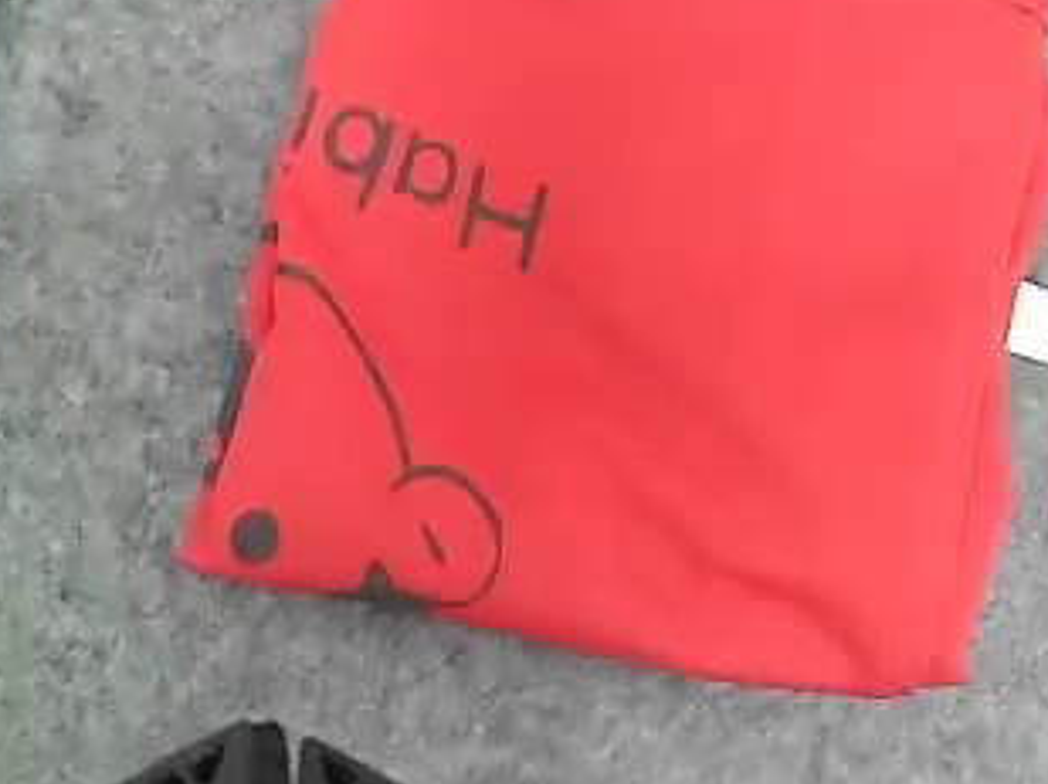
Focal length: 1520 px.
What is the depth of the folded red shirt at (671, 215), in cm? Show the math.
Physical size ≈ 14.2 cm
Edge pixels: (297, 122), (1014, 301)
Size in pixels = √((1014 − 297)² + (301 − 122)²) = 739 px
Distance from the camera = focal length × physical size / size in pixels = 1520 × 14.2 / 739 = 29.2 cm
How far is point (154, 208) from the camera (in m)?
0.292
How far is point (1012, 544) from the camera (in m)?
0.327
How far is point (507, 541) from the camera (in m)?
0.284
